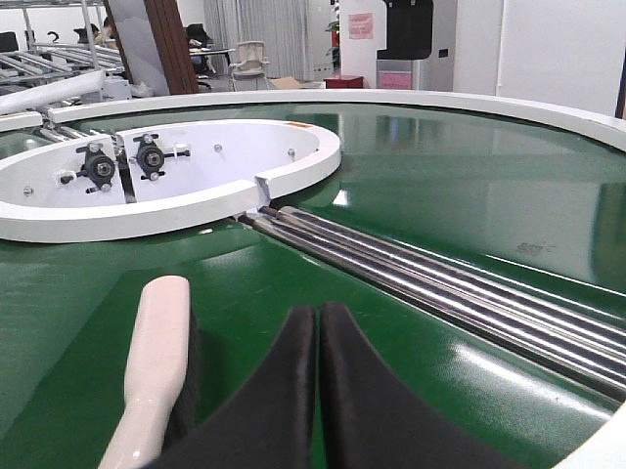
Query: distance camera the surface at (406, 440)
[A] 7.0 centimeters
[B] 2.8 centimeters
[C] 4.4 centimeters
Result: [A]
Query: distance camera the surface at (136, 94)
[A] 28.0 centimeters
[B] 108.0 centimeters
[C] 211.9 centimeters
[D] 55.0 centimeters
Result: [C]
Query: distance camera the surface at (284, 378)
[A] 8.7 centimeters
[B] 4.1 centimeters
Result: [A]
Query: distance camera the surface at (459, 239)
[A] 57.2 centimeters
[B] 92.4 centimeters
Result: [A]
